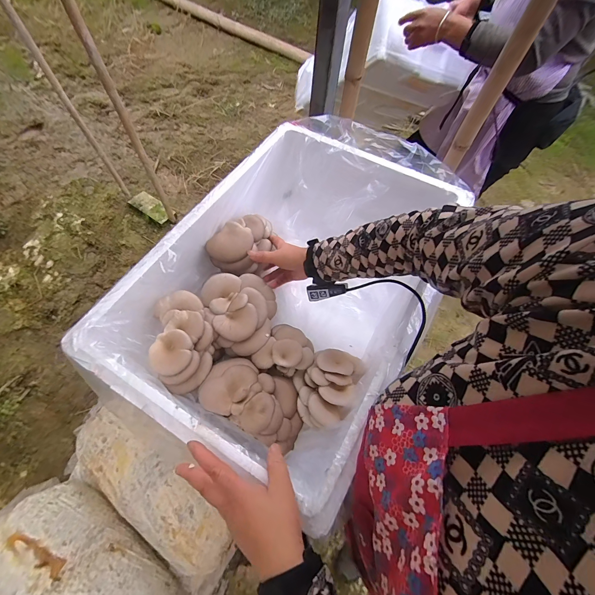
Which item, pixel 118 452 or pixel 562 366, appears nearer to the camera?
pixel 562 366

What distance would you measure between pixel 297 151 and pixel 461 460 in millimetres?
599

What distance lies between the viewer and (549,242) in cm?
20.4

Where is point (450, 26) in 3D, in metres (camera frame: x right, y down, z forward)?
(0.401, -0.712, 0.763)

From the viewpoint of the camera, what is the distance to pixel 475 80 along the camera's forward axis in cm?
94.4

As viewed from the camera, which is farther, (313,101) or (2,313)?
(2,313)

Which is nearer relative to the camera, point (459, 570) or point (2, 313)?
point (459, 570)

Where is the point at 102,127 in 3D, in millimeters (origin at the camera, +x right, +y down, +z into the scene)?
(-1393, -1212, 2071)

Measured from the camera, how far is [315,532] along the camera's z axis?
12.08 inches

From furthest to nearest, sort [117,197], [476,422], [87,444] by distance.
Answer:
1. [117,197]
2. [87,444]
3. [476,422]

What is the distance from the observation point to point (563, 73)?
784 mm

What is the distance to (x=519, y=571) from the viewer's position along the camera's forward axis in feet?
0.50

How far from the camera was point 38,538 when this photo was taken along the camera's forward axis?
17.06 inches

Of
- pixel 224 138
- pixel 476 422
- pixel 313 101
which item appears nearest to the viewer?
pixel 476 422

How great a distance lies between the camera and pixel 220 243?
53.3 cm

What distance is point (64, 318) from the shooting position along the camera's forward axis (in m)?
1.38

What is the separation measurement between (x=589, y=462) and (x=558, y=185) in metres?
2.73

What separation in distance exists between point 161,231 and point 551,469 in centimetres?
178.7

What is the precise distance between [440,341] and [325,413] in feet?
3.96

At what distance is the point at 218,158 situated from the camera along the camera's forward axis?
6.418ft

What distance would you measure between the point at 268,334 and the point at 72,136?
245.0cm

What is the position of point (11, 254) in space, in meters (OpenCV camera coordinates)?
(-1.515, -0.226, 1.539)

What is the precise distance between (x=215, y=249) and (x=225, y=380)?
0.24 metres
